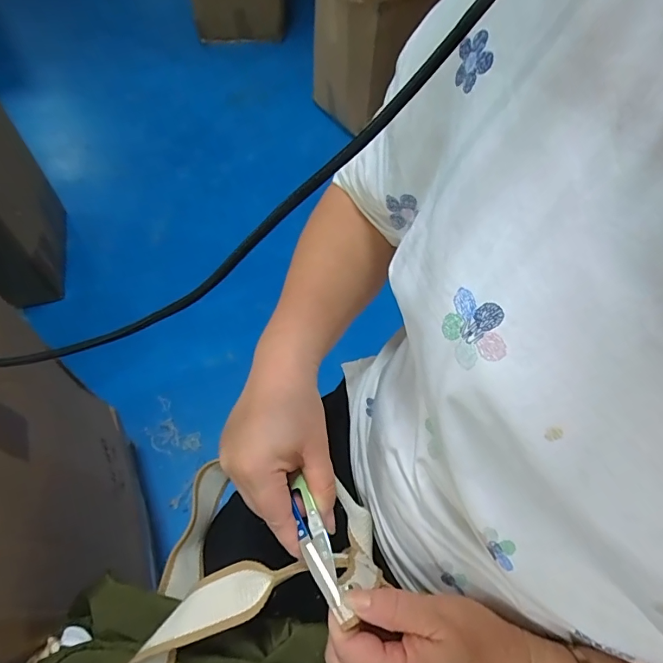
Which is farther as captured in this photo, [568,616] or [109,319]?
[109,319]

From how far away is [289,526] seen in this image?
28.5 centimetres

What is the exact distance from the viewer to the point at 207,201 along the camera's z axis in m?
1.493

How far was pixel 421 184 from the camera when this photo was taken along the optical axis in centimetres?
27.9

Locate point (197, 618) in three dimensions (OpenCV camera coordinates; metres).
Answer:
(-0.095, 0.202, 0.301)

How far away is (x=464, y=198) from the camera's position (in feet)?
0.703

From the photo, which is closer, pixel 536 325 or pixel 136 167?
pixel 536 325

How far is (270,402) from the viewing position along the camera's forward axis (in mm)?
288

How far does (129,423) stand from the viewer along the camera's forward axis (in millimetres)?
985

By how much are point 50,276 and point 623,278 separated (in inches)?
50.18

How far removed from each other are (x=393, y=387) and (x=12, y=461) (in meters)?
0.387

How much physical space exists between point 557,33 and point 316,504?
287 millimetres

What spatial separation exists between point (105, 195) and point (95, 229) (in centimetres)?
15.9

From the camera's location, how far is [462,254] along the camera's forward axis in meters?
0.213

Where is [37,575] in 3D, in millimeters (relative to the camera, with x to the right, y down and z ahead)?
(-276, 229, 400)

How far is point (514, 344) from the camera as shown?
0.197 metres

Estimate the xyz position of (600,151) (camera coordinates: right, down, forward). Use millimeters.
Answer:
(109, -73, 174)

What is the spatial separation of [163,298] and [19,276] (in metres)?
0.446

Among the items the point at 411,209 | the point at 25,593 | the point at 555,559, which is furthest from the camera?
the point at 25,593

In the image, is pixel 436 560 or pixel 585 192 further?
pixel 436 560

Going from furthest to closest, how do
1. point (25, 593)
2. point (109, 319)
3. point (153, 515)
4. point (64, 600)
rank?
1. point (109, 319)
2. point (153, 515)
3. point (64, 600)
4. point (25, 593)

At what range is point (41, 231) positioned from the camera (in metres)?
1.050

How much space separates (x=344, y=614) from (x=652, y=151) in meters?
0.282
